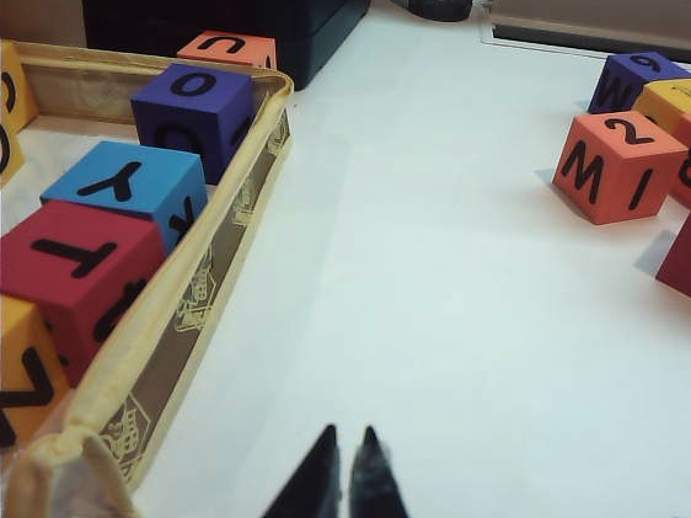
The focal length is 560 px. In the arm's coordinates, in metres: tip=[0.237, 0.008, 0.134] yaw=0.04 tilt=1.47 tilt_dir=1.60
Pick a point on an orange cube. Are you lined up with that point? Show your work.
Orange cube: at (614, 169)
Going straight down, the gripper lands: below the picture
Offset right in the picture ~ 0.137 m
Offset up in the picture ~ 0.235 m
Picture right, in the arm's axes = (cos(yaw), sin(yaw)) = (cos(0.04), sin(0.04)) = (0.999, 0.040)
Picture up, in the arm's axes = (-sin(yaw), cos(yaw)) = (-0.040, 0.999)
Move = offset right * picture right + offset up * picture up = 0.137 * (0.999, 0.040) + 0.235 * (-0.040, 0.999) = (0.127, 0.240) m
Goal = tip + move = (0.237, 0.008) + (0.127, 0.240) = (0.364, 0.248) m
Length of the move = sqrt(0.127**2 + 0.240**2) = 0.272 m
Lined up (within 0.02 m)? 0.272 >= 0.02, so no
